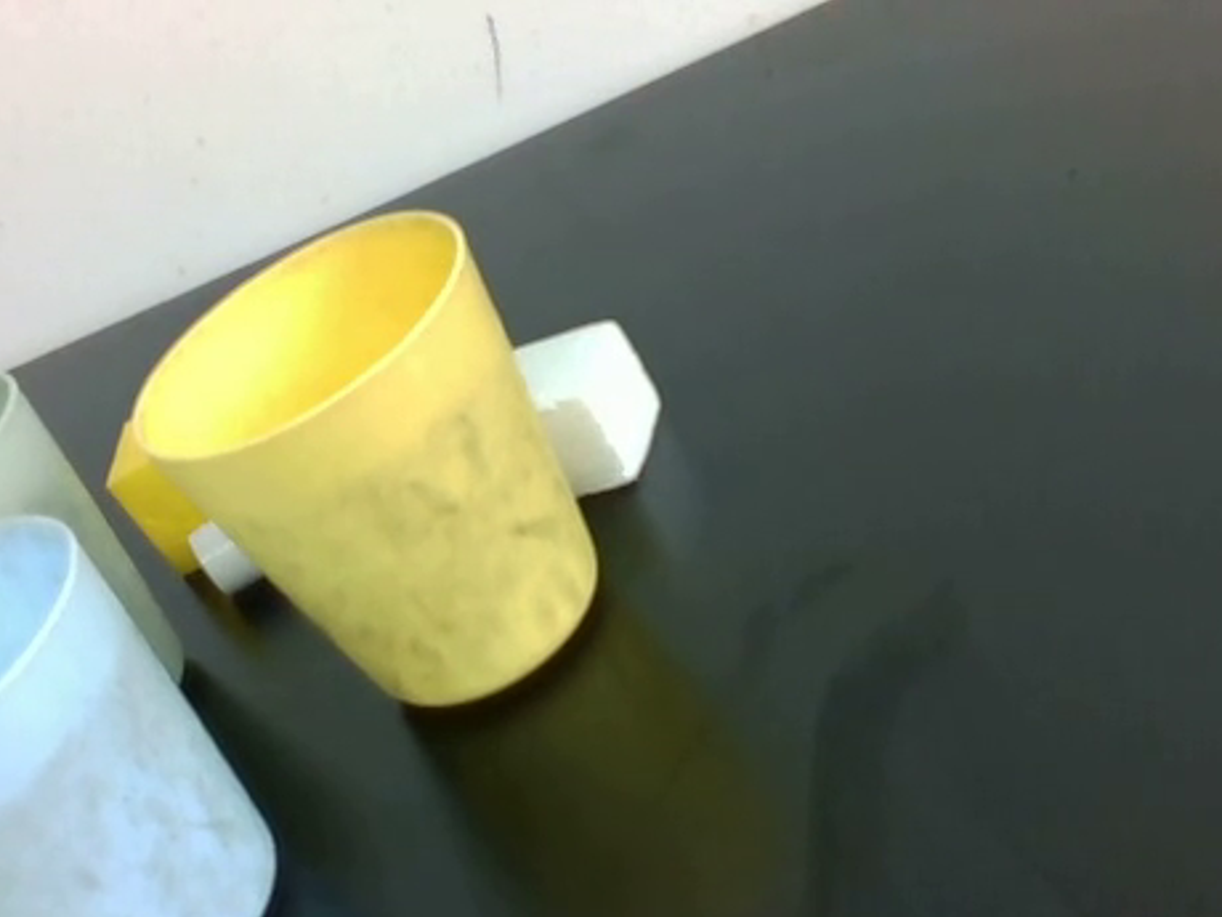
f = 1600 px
The overall length of the yellow cup seen at 344,415 works out to 4.2 inches.
A gripper closing on the yellow cup seen at 344,415 needs an opening of about 2.6 inches.
The yellow cup seen at 344,415 has a depth from the camera of 11.8 inches.
